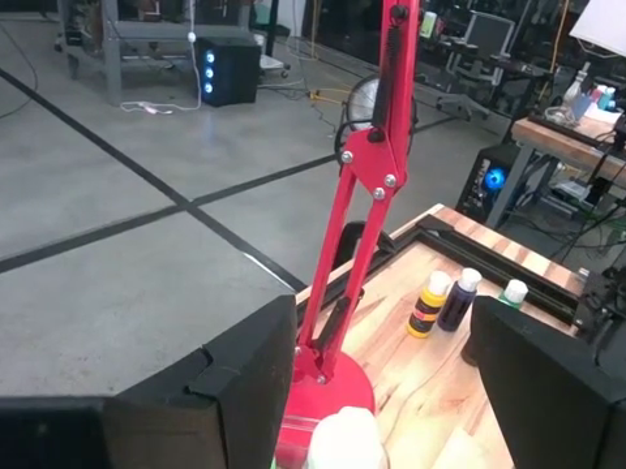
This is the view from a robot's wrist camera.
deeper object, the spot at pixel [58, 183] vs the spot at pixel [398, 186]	the spot at pixel [58, 183]
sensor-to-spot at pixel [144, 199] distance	2.31 meters
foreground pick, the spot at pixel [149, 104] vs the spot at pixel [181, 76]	the spot at pixel [149, 104]
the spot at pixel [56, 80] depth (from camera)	3.44 meters
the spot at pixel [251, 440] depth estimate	0.07 meters
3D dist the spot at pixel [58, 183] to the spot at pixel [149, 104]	1.28 meters
